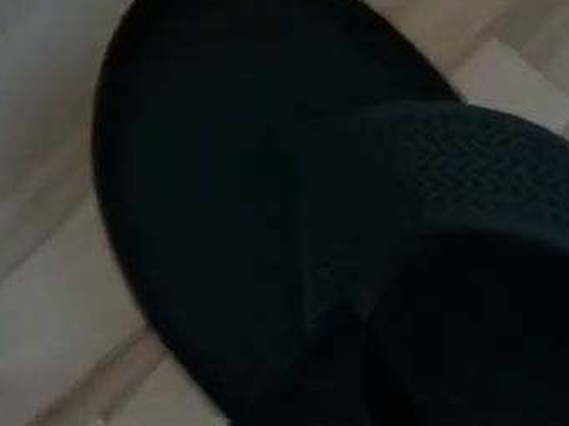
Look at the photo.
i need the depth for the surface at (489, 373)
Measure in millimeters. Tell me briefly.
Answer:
From where the picture was taken, the surface at (489, 373) is about 150 mm away.
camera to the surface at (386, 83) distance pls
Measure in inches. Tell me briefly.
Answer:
In this image, the depth of the surface at (386, 83) is roughly 8.0 in.
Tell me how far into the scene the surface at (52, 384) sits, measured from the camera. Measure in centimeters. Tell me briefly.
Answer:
The surface at (52, 384) lies at roughly 21.4 cm from the camera.
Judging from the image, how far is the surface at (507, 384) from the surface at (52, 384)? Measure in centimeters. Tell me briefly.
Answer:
As the crow flies, the surface at (507, 384) to the surface at (52, 384) is 16.9 cm.
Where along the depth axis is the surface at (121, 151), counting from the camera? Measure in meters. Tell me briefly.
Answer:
Seen from the camera, the surface at (121, 151) lies at a depth of 0.225 m.
